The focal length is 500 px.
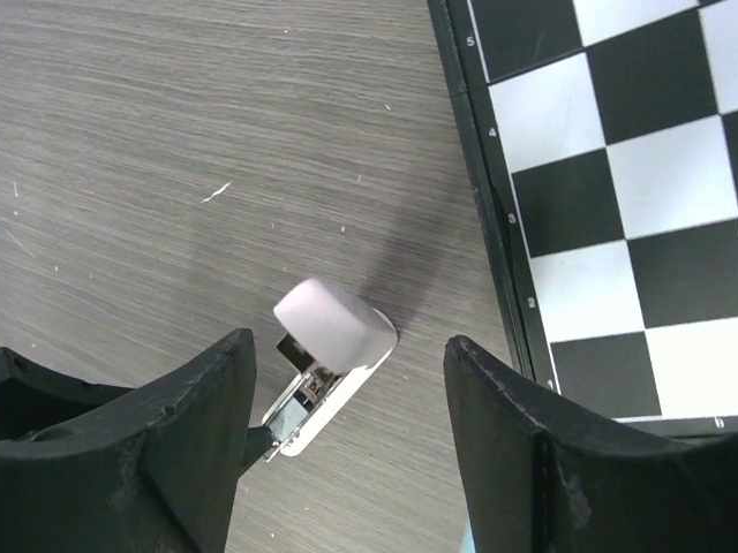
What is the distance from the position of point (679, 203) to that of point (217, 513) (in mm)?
178

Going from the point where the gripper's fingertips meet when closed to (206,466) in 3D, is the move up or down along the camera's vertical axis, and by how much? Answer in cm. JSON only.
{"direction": "down", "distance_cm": 1.8}

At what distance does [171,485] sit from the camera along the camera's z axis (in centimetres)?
7.9

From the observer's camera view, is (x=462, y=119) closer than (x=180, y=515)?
No

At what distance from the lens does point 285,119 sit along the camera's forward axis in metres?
0.260

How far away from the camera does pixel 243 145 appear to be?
273 mm

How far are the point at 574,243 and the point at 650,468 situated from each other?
16.2cm

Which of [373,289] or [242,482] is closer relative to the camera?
[373,289]

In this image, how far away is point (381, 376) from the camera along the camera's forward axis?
0.261 meters

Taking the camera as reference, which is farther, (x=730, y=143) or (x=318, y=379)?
(x=318, y=379)

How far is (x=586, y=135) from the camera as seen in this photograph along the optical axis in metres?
0.187

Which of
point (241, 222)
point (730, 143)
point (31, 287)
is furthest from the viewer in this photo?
point (31, 287)

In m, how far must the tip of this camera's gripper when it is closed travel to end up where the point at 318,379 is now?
0.099

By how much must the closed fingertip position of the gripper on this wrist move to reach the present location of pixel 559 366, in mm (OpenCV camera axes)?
(84, 17, 55)

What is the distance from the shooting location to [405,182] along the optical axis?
0.240m

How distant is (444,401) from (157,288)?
19.4 centimetres

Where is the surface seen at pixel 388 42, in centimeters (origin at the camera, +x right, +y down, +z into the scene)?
(0.9, -10.9, 23.2)

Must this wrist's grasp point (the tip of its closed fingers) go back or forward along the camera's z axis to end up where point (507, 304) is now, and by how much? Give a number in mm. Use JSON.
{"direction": "forward", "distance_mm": 59}

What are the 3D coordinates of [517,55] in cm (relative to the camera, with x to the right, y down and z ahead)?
(5.7, -8.5, 19.2)

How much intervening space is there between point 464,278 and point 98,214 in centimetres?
24.6

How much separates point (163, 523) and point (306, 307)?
0.078m

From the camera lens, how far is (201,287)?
301 millimetres

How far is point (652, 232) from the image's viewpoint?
183 mm

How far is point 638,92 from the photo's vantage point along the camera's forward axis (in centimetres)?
17.8

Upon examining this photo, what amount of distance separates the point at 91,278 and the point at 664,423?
1.127 ft

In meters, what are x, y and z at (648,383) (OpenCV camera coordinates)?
(0.107, 0.041, 0.192)

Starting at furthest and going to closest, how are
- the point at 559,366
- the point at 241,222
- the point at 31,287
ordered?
the point at 31,287, the point at 241,222, the point at 559,366
